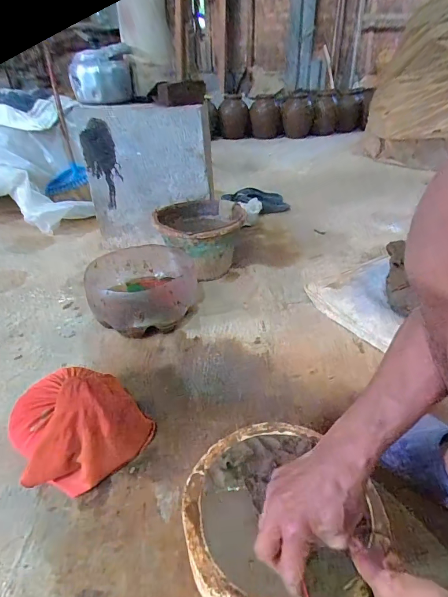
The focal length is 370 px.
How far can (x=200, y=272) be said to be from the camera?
0.98 m

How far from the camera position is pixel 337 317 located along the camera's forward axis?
83.7 centimetres

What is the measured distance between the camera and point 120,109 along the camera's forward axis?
103.8 centimetres

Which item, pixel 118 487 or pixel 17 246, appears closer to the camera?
pixel 118 487

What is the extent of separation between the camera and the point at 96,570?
435mm

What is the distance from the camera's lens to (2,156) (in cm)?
143.0

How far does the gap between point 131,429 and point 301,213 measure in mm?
1225

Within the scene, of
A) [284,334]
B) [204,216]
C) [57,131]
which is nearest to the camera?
[284,334]

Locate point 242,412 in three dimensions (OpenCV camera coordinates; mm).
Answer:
(31, 197, 629)

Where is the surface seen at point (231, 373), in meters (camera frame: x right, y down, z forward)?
(0.015, 0.146, 0.710)

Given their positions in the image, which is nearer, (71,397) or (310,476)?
(310,476)

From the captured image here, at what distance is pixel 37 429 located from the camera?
0.53 meters

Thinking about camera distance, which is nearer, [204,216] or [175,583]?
[175,583]

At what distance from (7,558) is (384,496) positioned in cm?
48.5

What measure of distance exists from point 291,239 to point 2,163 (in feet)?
3.87

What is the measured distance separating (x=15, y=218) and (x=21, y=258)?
14.32 inches

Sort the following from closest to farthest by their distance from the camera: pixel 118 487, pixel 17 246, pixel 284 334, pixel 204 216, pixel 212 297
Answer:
1. pixel 118 487
2. pixel 284 334
3. pixel 212 297
4. pixel 204 216
5. pixel 17 246

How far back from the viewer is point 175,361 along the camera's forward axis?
741mm

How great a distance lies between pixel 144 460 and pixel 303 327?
43.7 centimetres

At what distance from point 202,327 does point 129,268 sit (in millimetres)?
254

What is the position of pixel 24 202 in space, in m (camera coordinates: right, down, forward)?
(-0.698, -0.334, 1.276)

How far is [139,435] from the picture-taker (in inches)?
21.53

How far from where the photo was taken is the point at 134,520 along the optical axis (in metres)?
0.48
